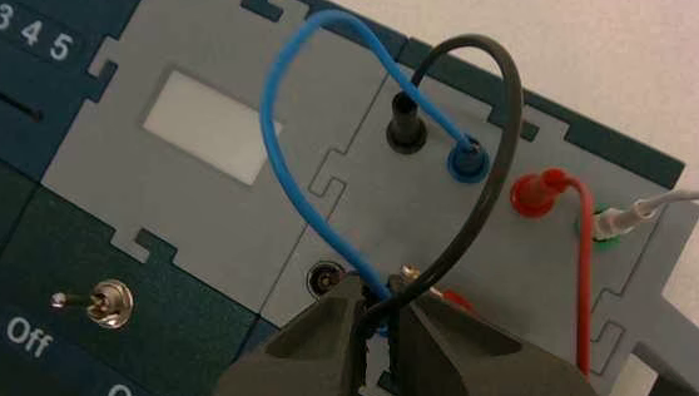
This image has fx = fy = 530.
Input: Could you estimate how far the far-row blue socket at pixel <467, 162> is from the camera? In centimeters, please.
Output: about 17.3 cm
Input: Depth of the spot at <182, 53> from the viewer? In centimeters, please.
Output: about 20.0 cm
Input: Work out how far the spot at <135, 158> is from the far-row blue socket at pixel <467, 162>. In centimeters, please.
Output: about 12.0 cm
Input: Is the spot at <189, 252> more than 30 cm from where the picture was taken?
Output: no
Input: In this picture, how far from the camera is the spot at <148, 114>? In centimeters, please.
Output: about 19.9 cm
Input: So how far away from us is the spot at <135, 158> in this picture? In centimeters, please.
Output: about 19.7 cm
